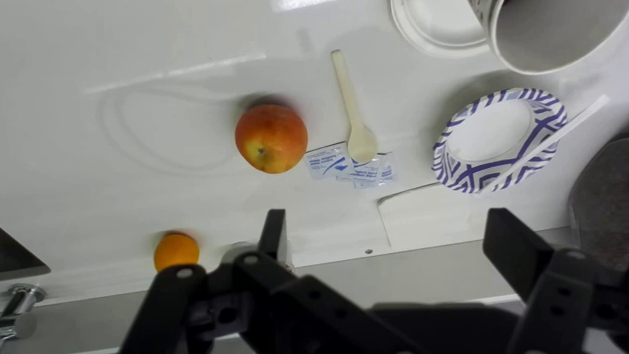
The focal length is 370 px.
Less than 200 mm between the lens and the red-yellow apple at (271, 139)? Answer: nope
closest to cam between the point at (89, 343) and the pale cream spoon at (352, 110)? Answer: I'd say the pale cream spoon at (352, 110).
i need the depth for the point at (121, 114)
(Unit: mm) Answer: Roughly 410 mm.
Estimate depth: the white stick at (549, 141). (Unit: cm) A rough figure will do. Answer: Roughly 42 cm.
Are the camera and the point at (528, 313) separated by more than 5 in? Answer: nope
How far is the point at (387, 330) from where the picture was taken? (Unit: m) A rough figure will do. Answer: The camera is 0.08 m from the point at (387, 330).
